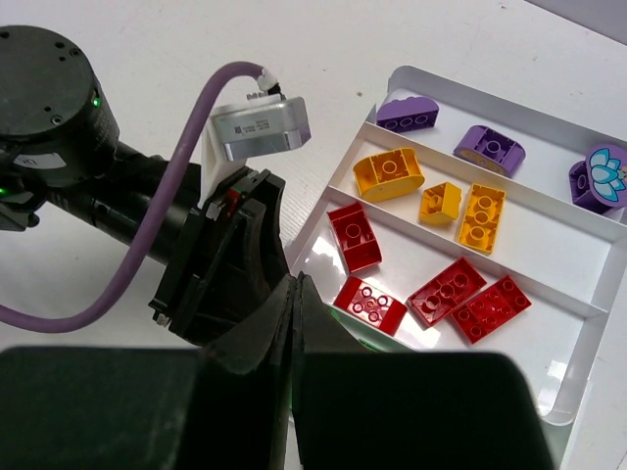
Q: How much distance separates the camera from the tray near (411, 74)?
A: Approximately 41.0 centimetres
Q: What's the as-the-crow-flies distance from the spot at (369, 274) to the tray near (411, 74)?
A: Approximately 22.0 centimetres
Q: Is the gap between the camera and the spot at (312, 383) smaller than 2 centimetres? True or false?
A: False
